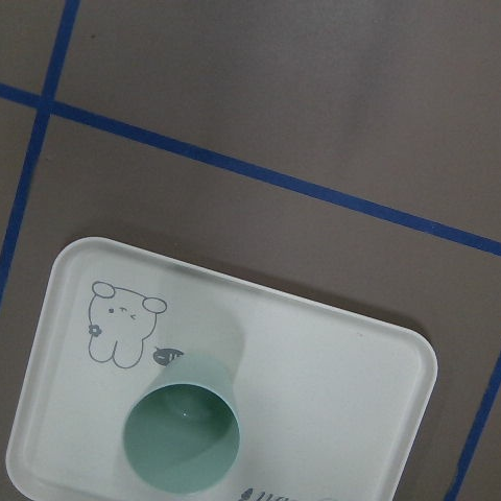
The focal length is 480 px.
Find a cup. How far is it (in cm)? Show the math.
Location: (182, 427)
Endpoints: (145, 392), (233, 461)
Size in the image = √((233 − 145)² + (461 − 392)²) = 112 px
Real size ≈ 8.0 cm
Depth = focal length × real size ÷ size in the image = 480 × 8.0 ÷ 112 = 34.3 cm
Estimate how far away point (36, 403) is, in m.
0.383
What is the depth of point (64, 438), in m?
0.389
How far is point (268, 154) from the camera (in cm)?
36.3
